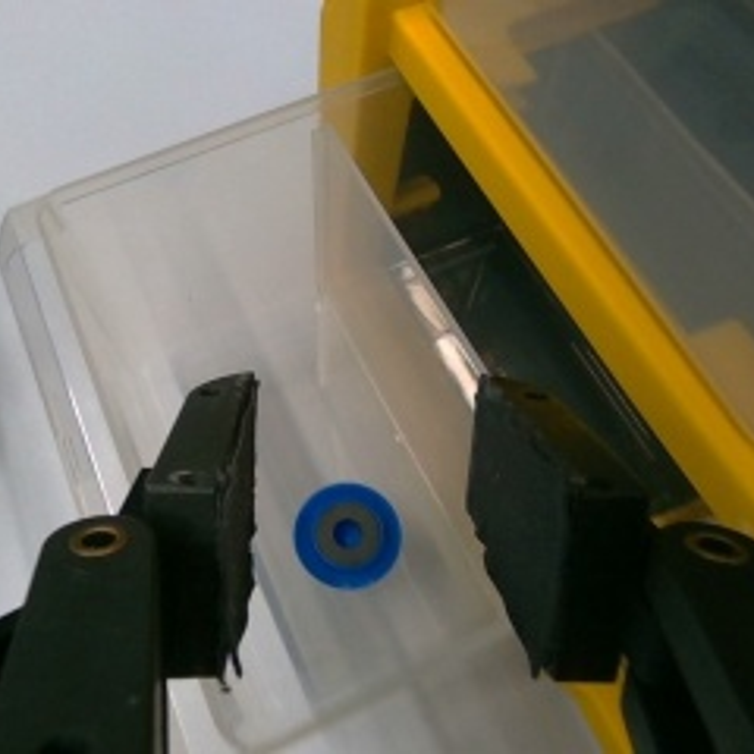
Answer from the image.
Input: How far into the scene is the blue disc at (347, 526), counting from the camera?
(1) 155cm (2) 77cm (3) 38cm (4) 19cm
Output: 4
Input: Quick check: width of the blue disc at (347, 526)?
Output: 3cm
